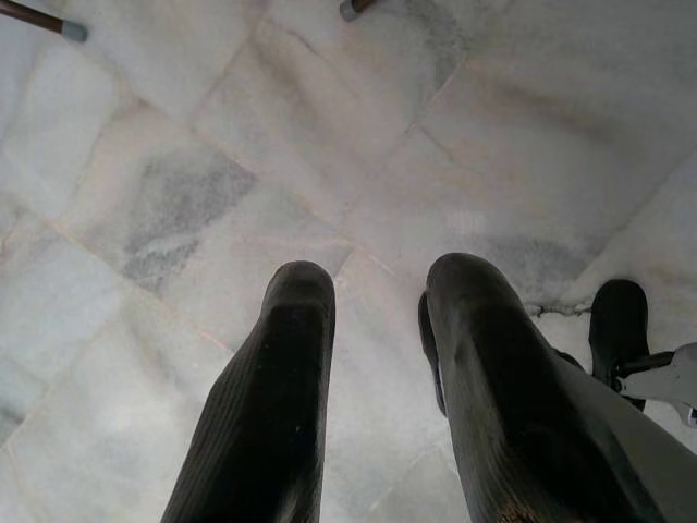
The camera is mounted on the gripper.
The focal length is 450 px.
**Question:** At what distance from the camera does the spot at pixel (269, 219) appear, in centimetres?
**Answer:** 66.4

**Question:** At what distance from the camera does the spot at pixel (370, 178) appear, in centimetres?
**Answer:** 64.5

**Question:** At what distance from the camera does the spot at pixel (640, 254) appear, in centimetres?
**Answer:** 61.1

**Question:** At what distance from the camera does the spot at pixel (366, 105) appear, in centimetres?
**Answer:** 64.3

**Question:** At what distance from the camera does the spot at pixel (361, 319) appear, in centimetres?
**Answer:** 65.4

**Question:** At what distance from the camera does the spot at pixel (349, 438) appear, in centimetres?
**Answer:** 66.1

